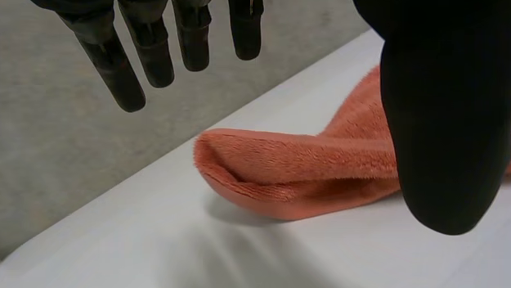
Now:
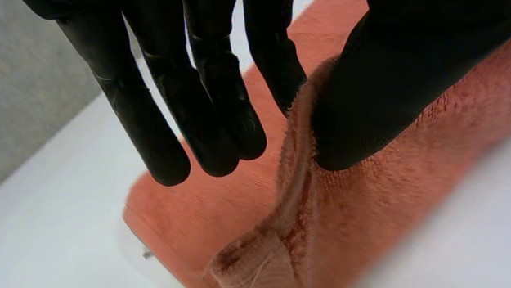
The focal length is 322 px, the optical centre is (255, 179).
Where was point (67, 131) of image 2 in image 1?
[132, 180]
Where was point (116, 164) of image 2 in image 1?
[171, 226]
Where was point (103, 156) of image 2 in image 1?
[159, 214]
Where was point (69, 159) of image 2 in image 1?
[122, 210]
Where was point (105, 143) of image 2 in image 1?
[166, 199]
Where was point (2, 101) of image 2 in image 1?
[79, 139]
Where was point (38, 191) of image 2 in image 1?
[77, 242]
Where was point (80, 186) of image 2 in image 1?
[122, 246]
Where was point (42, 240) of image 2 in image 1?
out of view
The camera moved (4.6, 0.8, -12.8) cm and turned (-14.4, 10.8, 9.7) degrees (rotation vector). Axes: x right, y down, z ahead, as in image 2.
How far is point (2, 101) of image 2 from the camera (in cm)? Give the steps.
In image 1: (79, 139)
Lens distortion: small
Without the rotation = (79, 139) rotated by (14.4, -10.8, -9.7) degrees = (-37, 84)
Parallax in x = -37 - 2 = -39 px
Pixels from centre = -37 - 255 = -292 px
Depth = (focal length · move right - pixels from centre · move ahead) / parallax = (322 · 4.6 - (-292) · (-12.8)) / (-39) = (1481.2 - 3737.6) / (-39) = -2256.4 / (-39) = 57.9 cm
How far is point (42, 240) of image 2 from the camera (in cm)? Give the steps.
In image 1: out of view, so can't triangulate
Estimated depth ≈ 42.1 cm
